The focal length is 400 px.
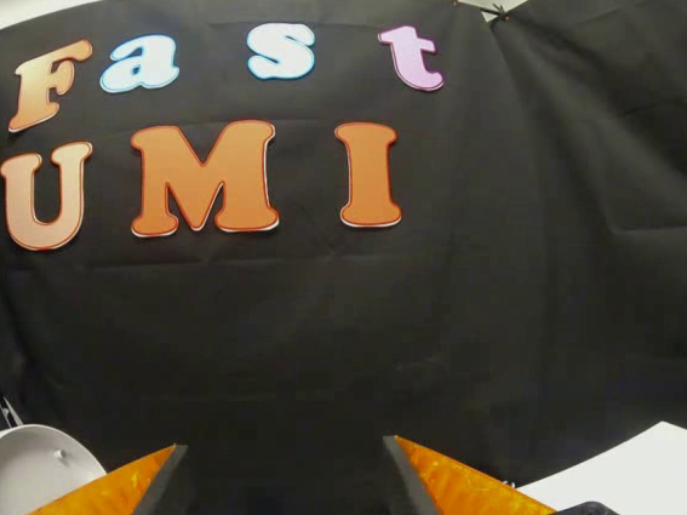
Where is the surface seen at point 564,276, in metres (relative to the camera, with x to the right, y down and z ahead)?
(0.718, 0.054, 1.148)

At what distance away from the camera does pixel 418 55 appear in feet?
4.007

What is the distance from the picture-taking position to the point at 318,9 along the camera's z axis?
1.169m

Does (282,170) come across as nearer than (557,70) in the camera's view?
Yes

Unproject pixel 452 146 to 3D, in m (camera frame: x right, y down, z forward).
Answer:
(0.348, -0.402, 1.175)

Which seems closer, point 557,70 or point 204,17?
point 204,17

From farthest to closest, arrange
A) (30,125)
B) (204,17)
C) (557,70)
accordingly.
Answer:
(557,70)
(204,17)
(30,125)

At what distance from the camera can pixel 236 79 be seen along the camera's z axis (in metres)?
1.047

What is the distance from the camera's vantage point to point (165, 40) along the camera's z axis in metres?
1.025

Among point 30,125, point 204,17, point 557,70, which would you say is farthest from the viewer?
point 557,70

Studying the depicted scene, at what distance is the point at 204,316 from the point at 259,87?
0.768 meters

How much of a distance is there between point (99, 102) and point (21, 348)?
0.918 m

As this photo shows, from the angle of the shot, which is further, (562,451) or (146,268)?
(562,451)

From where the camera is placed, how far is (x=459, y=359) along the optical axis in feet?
3.561

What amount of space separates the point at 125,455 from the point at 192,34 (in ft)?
5.093

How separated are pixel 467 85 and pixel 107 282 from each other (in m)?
1.361

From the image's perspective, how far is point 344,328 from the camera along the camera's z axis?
1.026 metres

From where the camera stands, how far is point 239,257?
0.982 m

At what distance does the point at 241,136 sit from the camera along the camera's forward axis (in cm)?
101.5

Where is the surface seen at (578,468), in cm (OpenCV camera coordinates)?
(42.9, 39.5, 50.4)

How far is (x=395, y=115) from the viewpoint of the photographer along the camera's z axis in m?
1.145

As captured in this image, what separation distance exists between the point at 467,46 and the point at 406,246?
3.215 ft

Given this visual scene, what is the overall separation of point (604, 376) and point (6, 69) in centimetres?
244.4
